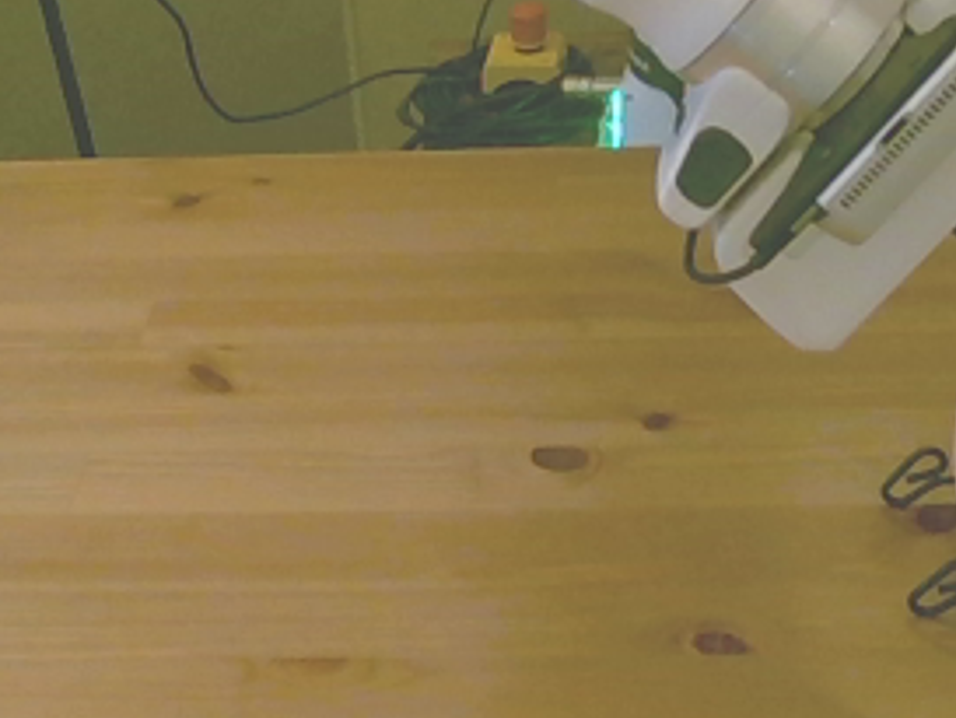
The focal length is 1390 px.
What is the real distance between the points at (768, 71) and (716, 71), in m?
0.020
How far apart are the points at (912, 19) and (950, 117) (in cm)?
4.1
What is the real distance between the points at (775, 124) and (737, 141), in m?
0.016
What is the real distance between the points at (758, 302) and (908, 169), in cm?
7.8
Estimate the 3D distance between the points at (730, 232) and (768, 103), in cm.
5.9
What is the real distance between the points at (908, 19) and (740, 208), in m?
0.093
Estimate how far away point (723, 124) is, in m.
0.518
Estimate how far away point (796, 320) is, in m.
0.560
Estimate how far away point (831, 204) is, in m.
0.544
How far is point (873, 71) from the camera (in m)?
0.509
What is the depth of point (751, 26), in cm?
49.5
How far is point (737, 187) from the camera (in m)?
0.529
